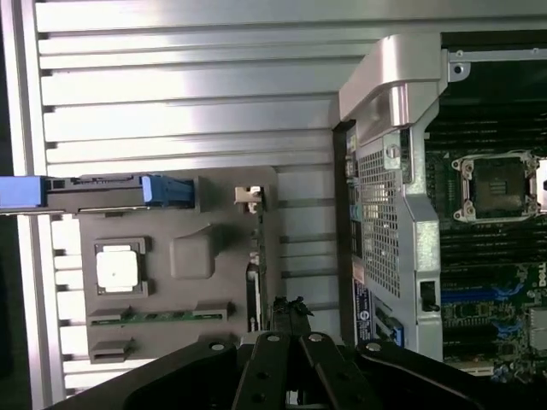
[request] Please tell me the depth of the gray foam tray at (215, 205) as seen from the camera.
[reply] 0.372m
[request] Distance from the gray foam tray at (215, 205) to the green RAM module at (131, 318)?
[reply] 0.149m
